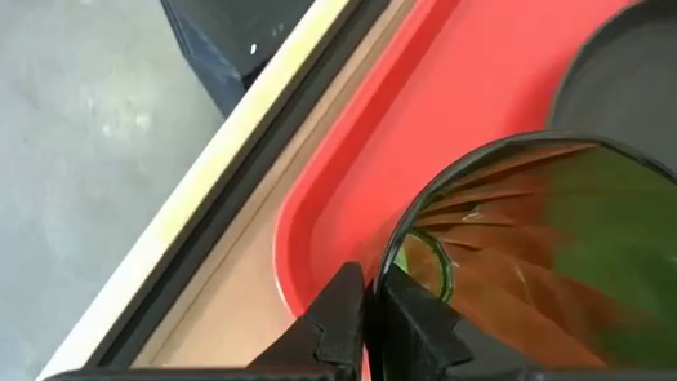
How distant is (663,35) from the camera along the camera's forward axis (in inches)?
11.48

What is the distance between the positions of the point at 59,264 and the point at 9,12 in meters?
0.737

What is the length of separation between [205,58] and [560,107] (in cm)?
58.4

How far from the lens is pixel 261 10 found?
0.651 metres

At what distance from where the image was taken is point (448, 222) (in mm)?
142

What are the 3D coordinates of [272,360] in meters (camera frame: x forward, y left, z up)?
(0.059, 0.010, -0.025)

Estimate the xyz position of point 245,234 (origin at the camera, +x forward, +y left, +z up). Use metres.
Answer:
(0.273, 0.061, -0.029)

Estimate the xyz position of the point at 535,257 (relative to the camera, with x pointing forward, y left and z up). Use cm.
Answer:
(13.9, -6.6, -2.2)

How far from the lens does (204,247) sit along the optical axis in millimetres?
266

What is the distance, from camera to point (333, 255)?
10.65 inches

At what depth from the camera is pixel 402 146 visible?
286 mm

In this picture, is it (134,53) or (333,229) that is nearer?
(333,229)

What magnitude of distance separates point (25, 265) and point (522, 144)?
1307mm

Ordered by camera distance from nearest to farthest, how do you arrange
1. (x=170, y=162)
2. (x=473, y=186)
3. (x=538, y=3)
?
(x=473, y=186) < (x=538, y=3) < (x=170, y=162)

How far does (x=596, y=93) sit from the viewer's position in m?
0.284

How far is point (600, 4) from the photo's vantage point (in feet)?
1.019

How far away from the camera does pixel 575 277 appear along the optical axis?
135mm

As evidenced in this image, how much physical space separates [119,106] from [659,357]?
1.268 meters

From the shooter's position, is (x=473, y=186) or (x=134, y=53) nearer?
(x=473, y=186)

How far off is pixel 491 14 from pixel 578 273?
231mm

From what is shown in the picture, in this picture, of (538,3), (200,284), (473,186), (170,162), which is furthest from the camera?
(170,162)

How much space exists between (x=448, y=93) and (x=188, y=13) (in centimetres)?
51.4
